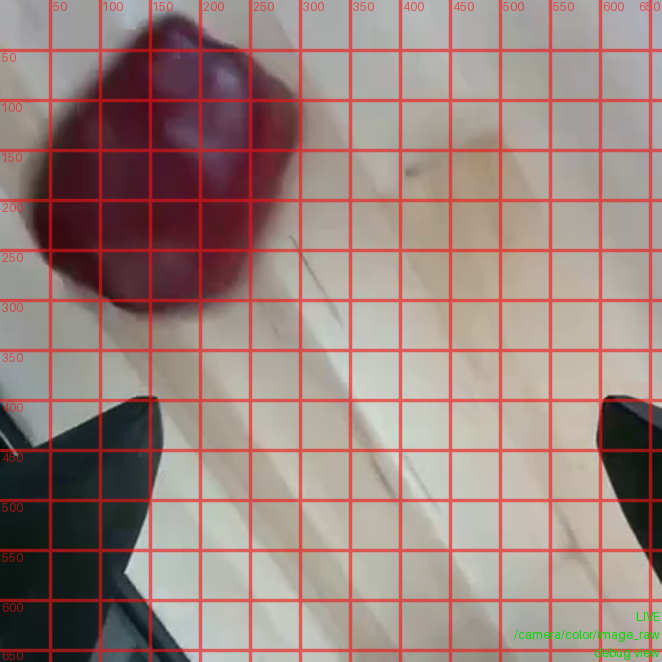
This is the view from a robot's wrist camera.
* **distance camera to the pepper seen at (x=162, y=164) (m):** 0.155
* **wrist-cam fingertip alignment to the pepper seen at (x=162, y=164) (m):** 0.057 left, 0.042 up
